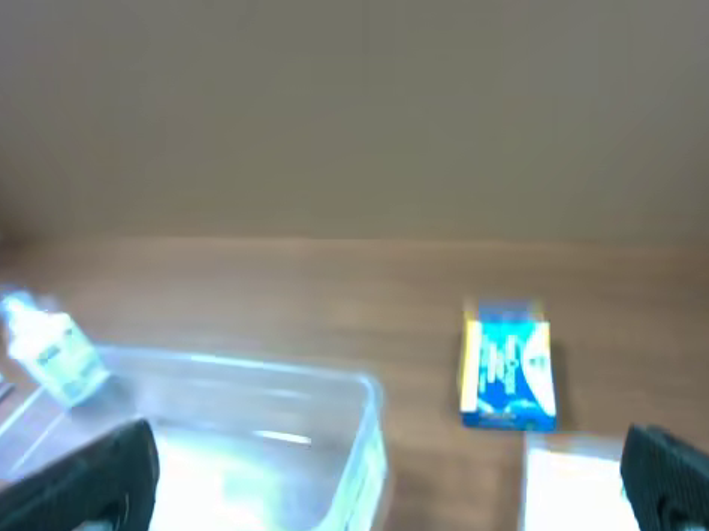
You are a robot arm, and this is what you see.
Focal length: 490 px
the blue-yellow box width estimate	86 mm
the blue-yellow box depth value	460 mm
